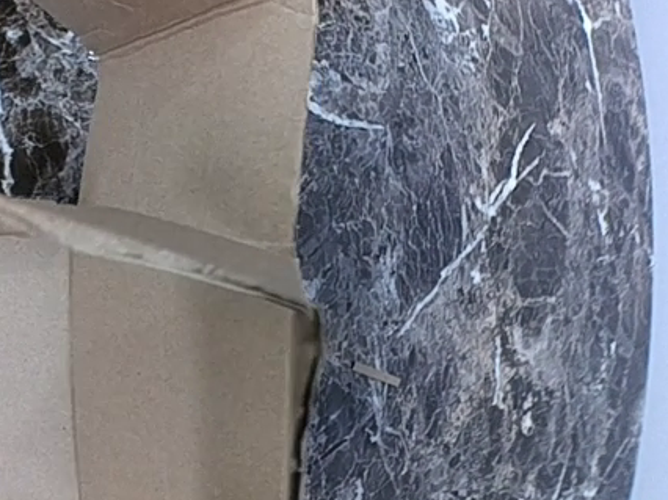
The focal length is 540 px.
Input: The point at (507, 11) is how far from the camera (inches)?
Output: 13.0 inches
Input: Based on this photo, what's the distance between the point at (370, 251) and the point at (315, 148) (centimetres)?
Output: 5.8 centimetres
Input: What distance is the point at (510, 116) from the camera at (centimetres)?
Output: 32.2 centimetres
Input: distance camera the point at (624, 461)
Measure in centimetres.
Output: 39.2 centimetres
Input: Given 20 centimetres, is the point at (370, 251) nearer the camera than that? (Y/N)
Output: N
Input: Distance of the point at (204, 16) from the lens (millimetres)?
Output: 135 millimetres
